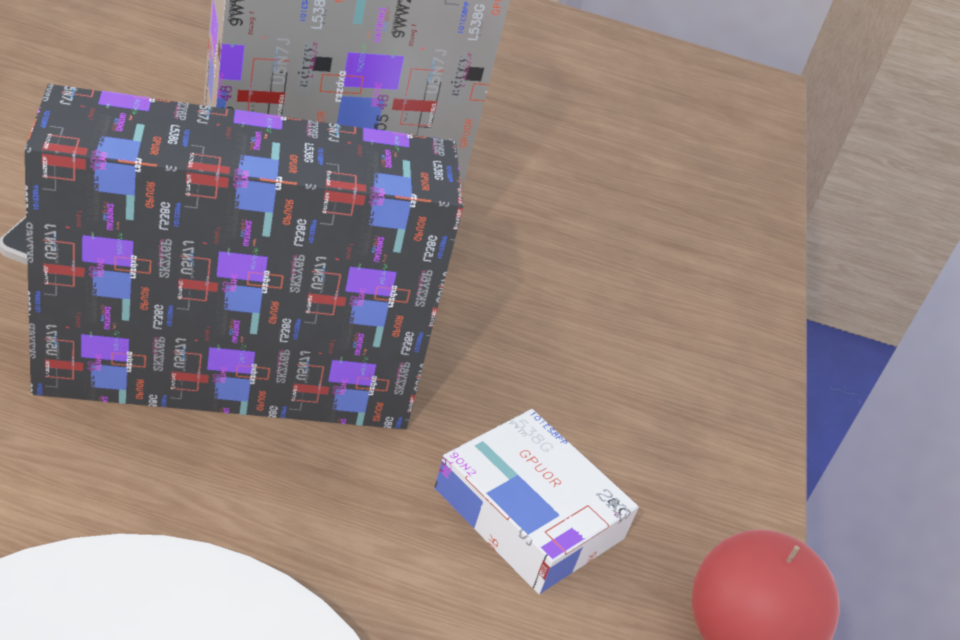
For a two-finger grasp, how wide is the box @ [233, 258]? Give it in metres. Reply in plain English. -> About 0.206 meters.
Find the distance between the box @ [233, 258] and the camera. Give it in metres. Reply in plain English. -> Depth: 0.617 meters.
